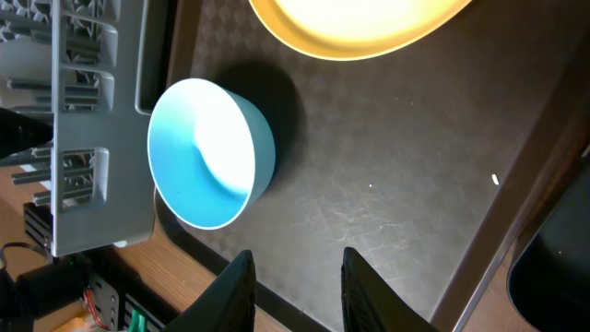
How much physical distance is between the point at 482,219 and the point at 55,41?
12.75 inches

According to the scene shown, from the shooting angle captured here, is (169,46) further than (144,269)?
No

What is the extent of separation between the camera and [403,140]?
201 mm

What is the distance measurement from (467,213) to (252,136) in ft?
0.49

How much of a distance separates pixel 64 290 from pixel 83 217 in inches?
7.62

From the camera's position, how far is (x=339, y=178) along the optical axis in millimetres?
228

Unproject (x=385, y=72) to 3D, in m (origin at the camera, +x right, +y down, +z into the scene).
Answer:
(0.063, -0.062, 0.200)

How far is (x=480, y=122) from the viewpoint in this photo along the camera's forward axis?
17.7 cm

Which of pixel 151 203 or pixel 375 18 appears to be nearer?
pixel 375 18

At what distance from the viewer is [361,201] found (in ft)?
0.73

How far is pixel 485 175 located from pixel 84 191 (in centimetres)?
33.6

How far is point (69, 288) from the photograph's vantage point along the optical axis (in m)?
0.41

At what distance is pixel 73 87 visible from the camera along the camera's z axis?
24.5cm

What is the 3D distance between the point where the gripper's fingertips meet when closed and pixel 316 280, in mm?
171

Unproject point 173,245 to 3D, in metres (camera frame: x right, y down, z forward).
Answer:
(-0.129, 0.088, 0.325)

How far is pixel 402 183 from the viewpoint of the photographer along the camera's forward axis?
0.674ft

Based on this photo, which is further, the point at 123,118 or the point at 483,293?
the point at 123,118

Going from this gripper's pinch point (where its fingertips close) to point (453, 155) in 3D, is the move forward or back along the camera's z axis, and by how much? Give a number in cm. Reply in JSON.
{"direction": "forward", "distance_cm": 9.2}

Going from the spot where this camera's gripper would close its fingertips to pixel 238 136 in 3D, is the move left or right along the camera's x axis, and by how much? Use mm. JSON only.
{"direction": "left", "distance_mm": 48}

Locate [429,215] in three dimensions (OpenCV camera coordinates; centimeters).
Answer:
(9.1, 3.4, 19.9)

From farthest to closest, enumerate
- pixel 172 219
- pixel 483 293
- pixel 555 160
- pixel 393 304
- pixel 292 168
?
pixel 172 219
pixel 292 168
pixel 483 293
pixel 555 160
pixel 393 304

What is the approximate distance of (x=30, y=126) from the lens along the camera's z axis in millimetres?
260

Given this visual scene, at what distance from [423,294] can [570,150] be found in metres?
0.12

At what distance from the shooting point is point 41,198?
286mm

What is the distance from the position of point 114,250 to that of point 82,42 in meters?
0.29

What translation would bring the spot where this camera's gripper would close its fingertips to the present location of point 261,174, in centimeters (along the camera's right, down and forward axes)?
(-2.3, -2.7, 13.1)

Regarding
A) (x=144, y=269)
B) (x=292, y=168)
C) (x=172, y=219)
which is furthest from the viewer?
(x=144, y=269)
